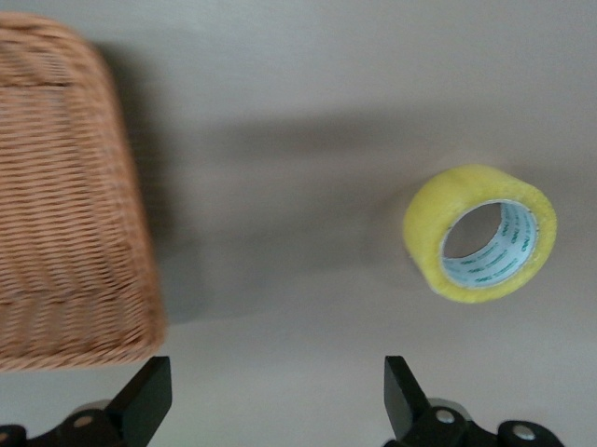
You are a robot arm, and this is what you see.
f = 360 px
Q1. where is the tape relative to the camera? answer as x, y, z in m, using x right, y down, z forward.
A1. (0.172, 0.037, 0.313)

